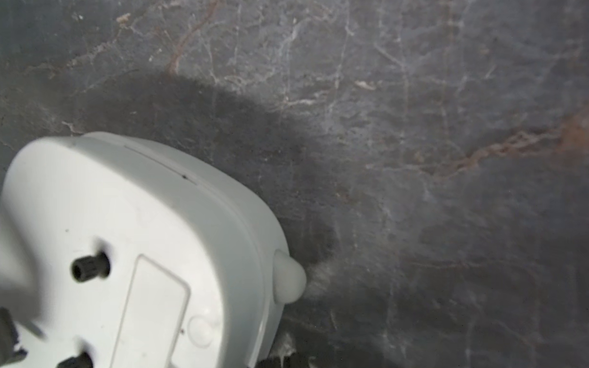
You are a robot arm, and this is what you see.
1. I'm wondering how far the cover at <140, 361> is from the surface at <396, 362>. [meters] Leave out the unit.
0.073
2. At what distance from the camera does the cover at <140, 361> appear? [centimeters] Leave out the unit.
8.3
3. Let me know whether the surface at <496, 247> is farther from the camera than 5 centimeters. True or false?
True
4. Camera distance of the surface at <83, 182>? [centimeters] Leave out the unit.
8.7
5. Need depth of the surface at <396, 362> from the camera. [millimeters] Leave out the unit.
96
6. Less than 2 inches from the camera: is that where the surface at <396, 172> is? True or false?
False
